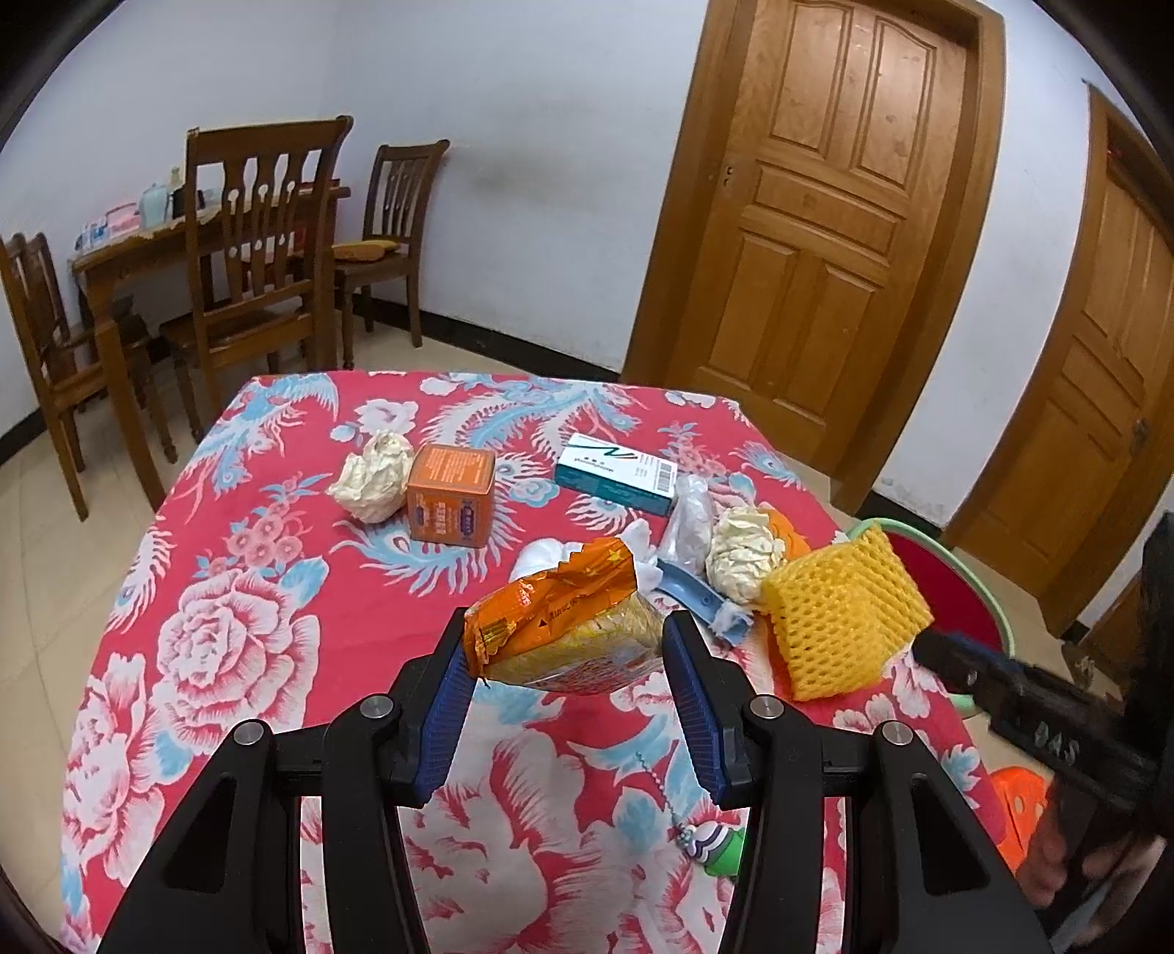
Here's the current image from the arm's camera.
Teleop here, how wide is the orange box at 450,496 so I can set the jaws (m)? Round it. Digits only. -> 0.05
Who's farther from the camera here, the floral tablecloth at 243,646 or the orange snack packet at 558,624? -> floral tablecloth
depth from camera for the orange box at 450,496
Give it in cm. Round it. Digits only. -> 25
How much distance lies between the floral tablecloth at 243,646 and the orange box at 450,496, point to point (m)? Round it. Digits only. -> 0.15
